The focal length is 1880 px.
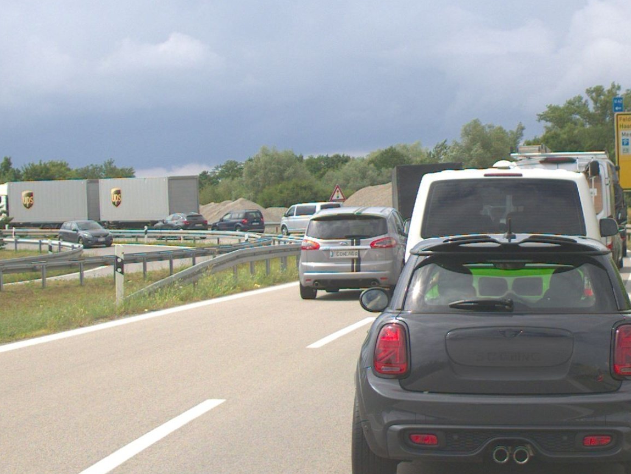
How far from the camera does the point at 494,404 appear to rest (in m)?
9.90

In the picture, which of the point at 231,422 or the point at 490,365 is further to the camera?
the point at 231,422

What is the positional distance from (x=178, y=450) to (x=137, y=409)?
2.70 m

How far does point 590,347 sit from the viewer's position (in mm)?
9935

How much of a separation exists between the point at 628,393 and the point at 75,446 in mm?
4284

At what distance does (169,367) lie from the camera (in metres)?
19.0

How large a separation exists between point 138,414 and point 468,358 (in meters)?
5.19

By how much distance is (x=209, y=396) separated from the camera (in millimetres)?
15953

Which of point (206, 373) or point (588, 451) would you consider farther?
point (206, 373)

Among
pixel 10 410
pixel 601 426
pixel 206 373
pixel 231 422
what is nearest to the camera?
pixel 601 426

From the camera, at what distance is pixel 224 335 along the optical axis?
24.1 m

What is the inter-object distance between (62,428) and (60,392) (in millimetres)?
2799

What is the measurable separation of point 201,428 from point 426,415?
402 centimetres

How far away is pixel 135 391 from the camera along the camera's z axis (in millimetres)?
16444

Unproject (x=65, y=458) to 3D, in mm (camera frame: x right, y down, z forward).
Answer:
(-1595, 1399, 11980)

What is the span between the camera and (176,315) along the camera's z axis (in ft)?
93.7

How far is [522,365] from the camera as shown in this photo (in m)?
9.98

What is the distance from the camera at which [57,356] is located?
2053cm

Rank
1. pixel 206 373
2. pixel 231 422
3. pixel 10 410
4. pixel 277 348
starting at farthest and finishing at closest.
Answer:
pixel 277 348 → pixel 206 373 → pixel 10 410 → pixel 231 422

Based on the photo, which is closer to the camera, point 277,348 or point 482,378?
point 482,378

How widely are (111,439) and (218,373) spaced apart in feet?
17.6

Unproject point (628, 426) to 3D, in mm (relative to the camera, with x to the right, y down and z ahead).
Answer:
(1635, 985, 9832)

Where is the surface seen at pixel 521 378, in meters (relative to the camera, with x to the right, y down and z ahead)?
(1.09, 0.74, 9.94)
